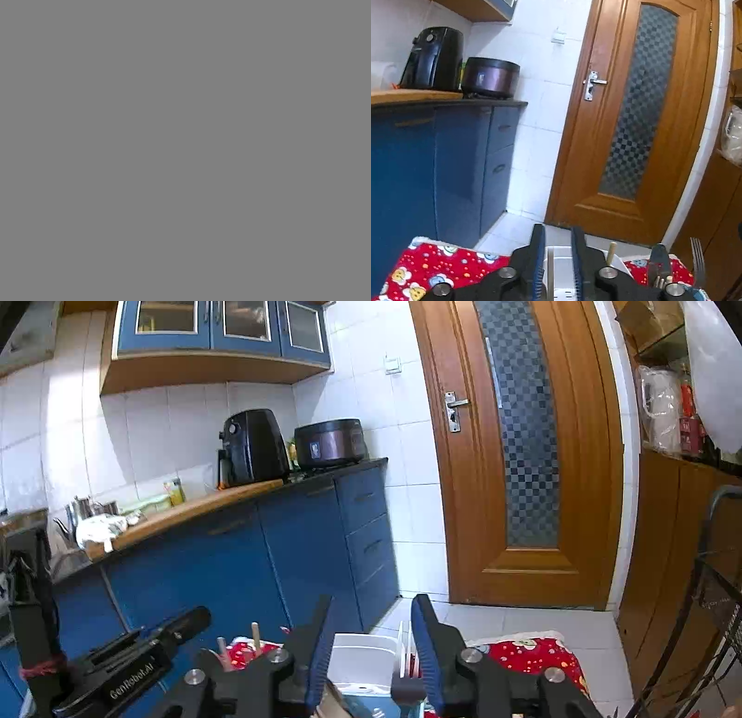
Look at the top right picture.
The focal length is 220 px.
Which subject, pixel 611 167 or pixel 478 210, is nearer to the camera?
pixel 478 210

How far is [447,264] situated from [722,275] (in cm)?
103.8

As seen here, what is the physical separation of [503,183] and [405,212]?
84.9 cm

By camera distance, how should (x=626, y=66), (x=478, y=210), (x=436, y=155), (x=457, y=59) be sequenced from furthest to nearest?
1. (x=626, y=66)
2. (x=478, y=210)
3. (x=457, y=59)
4. (x=436, y=155)

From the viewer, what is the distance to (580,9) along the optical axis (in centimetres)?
115.7

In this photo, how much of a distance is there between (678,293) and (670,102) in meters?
1.340

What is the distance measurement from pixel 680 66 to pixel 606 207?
1039mm

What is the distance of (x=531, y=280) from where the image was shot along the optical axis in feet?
0.234

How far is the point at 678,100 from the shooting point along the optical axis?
1.160m

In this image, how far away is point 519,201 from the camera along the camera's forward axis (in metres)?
1.475

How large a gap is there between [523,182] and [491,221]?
0.344m

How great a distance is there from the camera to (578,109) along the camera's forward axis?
49.81 inches

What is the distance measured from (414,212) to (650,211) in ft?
4.387

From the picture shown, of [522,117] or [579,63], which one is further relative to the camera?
[522,117]

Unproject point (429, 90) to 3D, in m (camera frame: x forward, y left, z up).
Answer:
(0.645, 0.440, 0.221)

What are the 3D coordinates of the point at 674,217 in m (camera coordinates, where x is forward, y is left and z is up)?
(1.293, -0.824, -0.450)

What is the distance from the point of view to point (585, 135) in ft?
4.227

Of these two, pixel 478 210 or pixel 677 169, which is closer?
pixel 478 210

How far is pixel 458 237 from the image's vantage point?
85.3 cm

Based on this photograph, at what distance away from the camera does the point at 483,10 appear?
3.447 ft

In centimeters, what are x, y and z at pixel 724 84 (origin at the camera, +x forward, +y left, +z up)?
(102.2, -105.2, 45.9)

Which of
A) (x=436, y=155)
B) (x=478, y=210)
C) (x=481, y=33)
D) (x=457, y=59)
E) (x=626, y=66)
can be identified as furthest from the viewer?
(x=481, y=33)

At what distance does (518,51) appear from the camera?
1.276 meters
